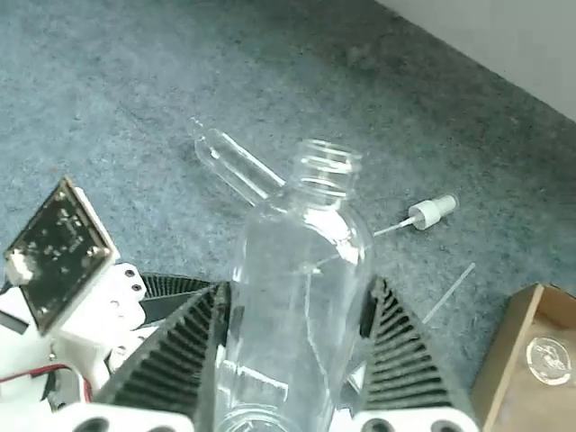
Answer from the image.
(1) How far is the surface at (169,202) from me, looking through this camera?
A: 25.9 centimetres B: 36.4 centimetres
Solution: B
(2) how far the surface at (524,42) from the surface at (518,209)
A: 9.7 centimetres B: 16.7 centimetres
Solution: B
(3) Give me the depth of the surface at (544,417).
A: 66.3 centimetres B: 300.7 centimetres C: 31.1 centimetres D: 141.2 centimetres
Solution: C
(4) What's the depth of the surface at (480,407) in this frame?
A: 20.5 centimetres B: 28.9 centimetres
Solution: B
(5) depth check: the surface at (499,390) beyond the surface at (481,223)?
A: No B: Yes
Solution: A
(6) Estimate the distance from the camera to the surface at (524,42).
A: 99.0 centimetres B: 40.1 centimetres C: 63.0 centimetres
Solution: B
